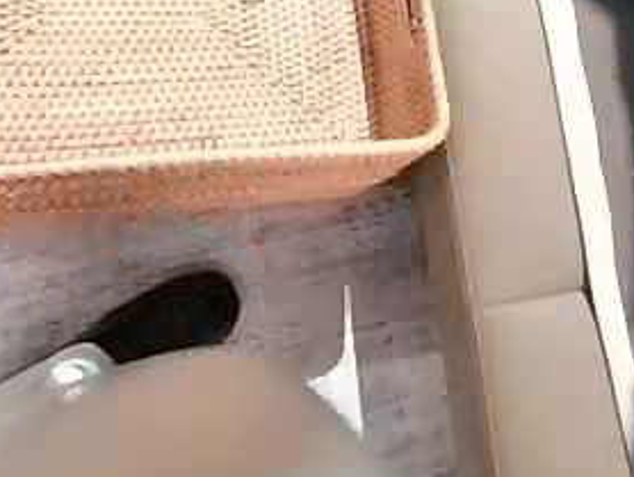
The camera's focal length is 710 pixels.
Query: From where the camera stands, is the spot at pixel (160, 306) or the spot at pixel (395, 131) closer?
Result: That's the spot at pixel (395, 131).
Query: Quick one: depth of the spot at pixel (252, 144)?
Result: 59.8 cm.
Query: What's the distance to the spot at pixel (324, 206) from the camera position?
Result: It's about 71.5 cm away.
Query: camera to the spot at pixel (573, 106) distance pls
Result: 47.1 cm or so.
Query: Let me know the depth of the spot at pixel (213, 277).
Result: 69.2 cm from the camera.
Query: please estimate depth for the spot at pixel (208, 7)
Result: 61.2 cm from the camera.
